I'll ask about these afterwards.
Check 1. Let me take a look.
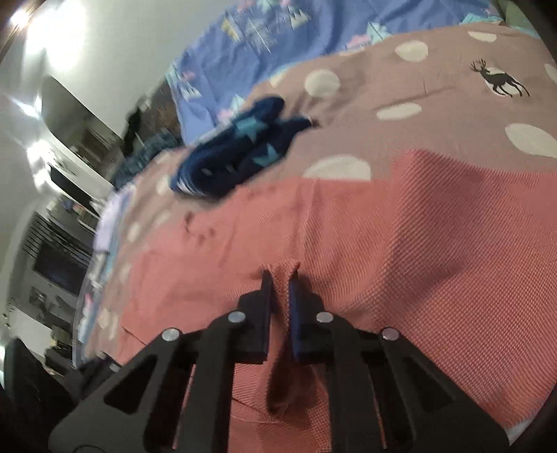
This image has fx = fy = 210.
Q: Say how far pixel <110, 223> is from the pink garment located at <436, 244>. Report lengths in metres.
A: 1.046 m.
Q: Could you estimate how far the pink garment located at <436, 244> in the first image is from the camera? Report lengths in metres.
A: 0.073 m.
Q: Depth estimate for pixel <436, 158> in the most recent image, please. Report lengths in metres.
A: 0.076 m.
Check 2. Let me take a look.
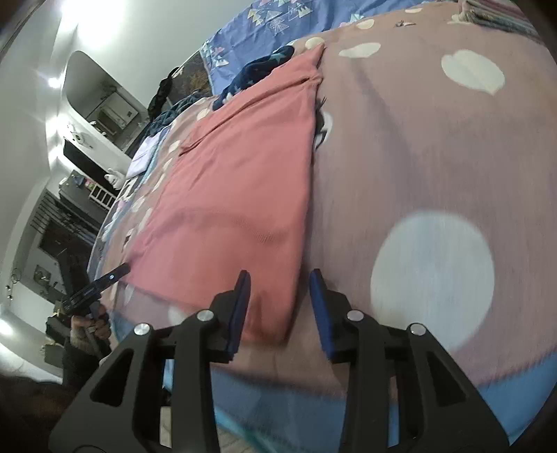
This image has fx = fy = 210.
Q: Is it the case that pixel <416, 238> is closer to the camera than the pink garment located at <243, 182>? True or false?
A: True.
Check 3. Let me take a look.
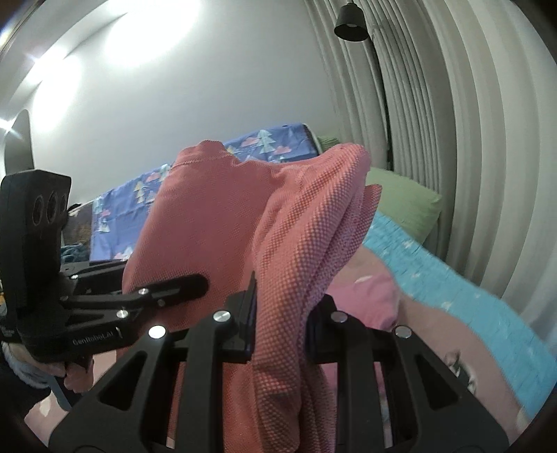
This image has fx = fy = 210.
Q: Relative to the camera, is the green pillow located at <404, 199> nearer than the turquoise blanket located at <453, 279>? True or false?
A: False.
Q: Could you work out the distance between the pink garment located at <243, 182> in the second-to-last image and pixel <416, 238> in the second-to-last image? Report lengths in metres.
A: 0.171 m.
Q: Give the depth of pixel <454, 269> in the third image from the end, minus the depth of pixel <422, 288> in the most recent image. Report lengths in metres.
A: -0.277 m.
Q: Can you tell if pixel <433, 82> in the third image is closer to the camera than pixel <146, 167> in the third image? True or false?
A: True.
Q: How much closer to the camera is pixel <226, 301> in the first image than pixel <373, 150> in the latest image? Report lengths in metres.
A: 0.861 m.
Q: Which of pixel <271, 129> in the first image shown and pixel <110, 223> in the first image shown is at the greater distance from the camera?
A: Pixel <110, 223> in the first image shown.
